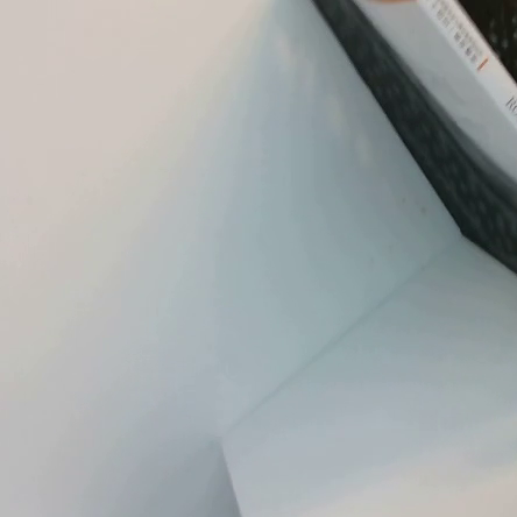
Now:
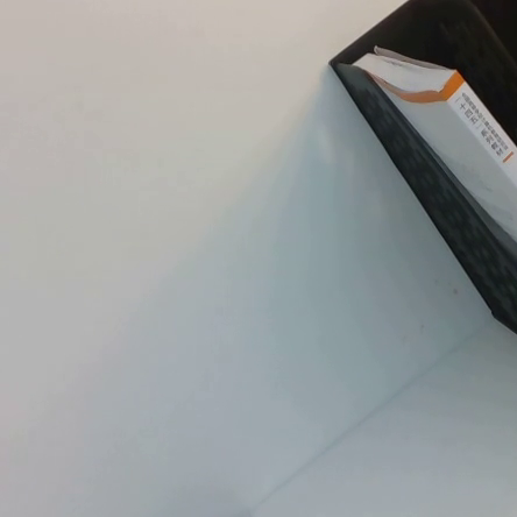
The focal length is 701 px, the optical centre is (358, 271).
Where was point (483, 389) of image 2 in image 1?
[452, 308]
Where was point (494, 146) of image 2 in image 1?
[468, 51]
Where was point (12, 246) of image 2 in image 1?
out of view
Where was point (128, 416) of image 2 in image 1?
[86, 344]
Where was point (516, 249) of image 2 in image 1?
[487, 165]
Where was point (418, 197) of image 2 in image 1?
[384, 109]
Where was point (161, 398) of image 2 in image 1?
[119, 325]
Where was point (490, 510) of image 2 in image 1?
[459, 429]
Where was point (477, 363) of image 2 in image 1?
[446, 282]
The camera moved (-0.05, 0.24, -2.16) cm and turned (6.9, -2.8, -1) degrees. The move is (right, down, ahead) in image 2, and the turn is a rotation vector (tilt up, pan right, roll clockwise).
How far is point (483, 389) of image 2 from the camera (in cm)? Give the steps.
Same point in image 1: (452, 308)
Lens distortion: small
Without the rotation = (452, 308) rotated by (-6.9, 2.8, 1) degrees = (487, 396)
Disparity in y = 396 - 389 = 7 px, too small to triangulate
Estimated depth: about 56.3 cm
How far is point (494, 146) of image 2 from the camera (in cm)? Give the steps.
Same point in image 1: (468, 51)
Lens distortion: small
Without the rotation = (468, 51) rotated by (-6.9, 2.8, 1) degrees = (503, 141)
Disparity in x = 503 - 494 = 9 px, too small to triangulate
Estimated depth: about 34.3 cm
